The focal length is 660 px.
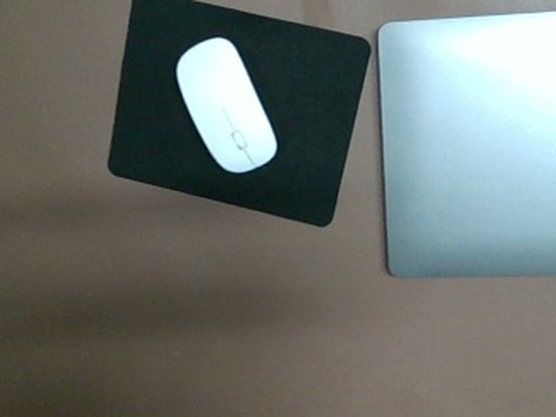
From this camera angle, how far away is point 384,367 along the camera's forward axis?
0.578m

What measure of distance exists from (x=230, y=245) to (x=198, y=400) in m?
0.157

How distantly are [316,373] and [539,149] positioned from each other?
0.277 m

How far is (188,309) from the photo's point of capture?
1.997ft

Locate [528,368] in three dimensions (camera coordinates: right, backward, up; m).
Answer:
(0.217, -0.550, -0.139)

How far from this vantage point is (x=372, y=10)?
0.525 metres

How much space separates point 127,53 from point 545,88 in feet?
1.142

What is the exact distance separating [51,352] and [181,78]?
0.982ft

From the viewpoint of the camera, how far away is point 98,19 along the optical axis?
575 mm

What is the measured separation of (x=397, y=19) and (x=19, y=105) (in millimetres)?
343

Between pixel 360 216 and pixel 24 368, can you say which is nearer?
pixel 360 216

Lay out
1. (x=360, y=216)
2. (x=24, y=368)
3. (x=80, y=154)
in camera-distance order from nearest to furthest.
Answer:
1. (x=360, y=216)
2. (x=80, y=154)
3. (x=24, y=368)

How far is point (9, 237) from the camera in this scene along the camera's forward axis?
2.080 feet

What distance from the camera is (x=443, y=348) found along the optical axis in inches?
22.17

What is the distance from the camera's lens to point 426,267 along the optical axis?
0.549 meters

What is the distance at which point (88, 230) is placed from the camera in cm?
61.5

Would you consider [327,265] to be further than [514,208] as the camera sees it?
Yes

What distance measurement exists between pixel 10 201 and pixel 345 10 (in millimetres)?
352

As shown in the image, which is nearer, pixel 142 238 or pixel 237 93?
pixel 237 93

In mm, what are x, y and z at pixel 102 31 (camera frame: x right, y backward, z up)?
(-150, -577, 152)

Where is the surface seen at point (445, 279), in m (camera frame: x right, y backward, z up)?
(0.144, -0.551, -0.061)

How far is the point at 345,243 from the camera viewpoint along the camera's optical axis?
0.565 m

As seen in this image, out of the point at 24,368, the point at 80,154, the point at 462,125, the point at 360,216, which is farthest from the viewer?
the point at 24,368
